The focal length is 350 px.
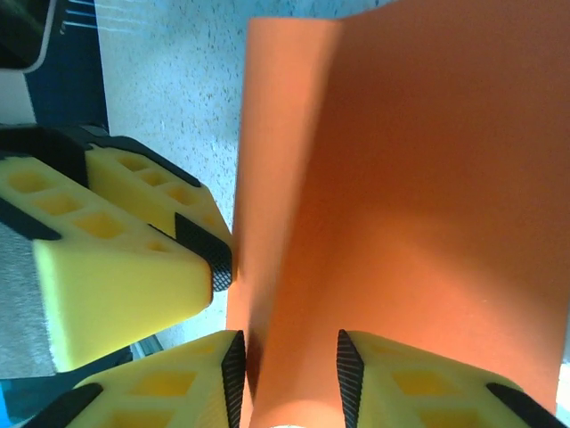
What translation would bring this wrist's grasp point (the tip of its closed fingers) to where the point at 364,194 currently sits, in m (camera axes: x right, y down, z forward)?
(0.023, -0.042, 0.017)

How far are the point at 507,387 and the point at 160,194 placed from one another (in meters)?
0.10

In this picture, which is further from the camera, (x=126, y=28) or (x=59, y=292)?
(x=126, y=28)

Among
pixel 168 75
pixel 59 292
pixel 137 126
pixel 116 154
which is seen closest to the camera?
pixel 59 292

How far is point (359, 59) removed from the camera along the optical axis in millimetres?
103

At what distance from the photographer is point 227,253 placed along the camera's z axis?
0.348 feet

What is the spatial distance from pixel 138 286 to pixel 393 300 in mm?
78

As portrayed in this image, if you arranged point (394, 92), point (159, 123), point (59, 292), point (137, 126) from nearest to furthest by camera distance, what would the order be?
point (59, 292) → point (394, 92) → point (159, 123) → point (137, 126)

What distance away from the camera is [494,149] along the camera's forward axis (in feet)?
0.29

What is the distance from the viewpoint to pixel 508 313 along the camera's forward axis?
0.308ft

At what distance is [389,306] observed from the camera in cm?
11.5

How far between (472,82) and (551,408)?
0.287ft

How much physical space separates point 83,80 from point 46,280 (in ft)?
2.25

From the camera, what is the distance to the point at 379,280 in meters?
0.12

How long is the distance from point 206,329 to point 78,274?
255 millimetres

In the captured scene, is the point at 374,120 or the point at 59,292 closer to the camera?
the point at 59,292

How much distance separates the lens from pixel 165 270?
0.09 metres

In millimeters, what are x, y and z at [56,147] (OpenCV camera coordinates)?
(-80, -24, 120)

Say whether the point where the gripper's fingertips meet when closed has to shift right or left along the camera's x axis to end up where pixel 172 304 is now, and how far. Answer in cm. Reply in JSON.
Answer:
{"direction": "left", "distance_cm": 3.1}

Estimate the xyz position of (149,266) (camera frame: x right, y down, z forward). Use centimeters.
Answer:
(-3.3, 1.2, 8.3)

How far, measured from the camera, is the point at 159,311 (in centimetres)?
8.8

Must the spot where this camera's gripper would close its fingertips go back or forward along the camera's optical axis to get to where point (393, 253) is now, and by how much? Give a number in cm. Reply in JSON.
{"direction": "forward", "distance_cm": 1.8}

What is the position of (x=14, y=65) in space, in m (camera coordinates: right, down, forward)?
(-0.087, -0.049, 0.111)

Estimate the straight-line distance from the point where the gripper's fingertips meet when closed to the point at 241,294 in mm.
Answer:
25

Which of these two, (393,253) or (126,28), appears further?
(126,28)

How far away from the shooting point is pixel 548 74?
0.260ft

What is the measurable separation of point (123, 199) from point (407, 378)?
0.10m
